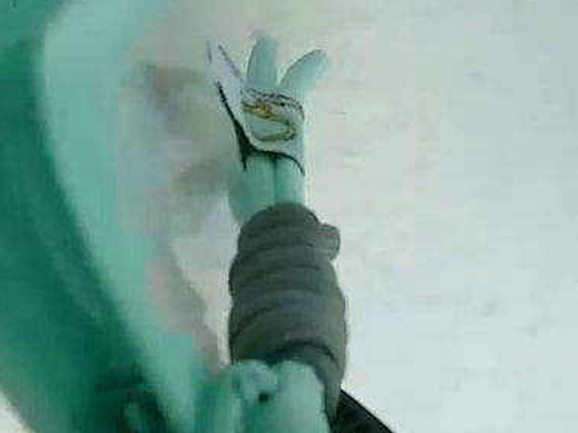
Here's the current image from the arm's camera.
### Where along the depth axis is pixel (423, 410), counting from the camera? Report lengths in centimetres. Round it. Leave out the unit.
37

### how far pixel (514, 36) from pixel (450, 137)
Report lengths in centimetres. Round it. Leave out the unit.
5

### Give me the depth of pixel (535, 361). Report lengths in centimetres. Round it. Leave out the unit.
40

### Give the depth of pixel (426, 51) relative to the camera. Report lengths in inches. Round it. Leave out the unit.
12

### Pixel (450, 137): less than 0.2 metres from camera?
Nope

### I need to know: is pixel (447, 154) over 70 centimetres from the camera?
Nope

